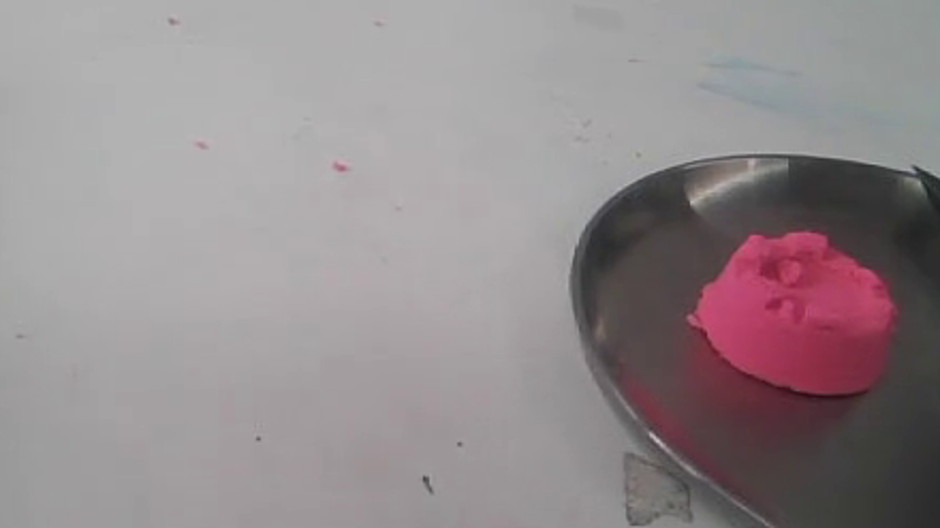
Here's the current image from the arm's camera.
Q: If this photo were cropped to just its right half, would most of the plate at x=894, y=475 survive the crop?
1: yes
2: no
A: 1
Q: Would panning the wrist camera slightly right bring the plate at x=894, y=475 nearer the image centre?
1: yes
2: no
A: 1
Q: Would the horizontal pixel coordinate of the centre be smaller than that of the pink dough at x=793, y=311?
1: yes
2: no
A: 1
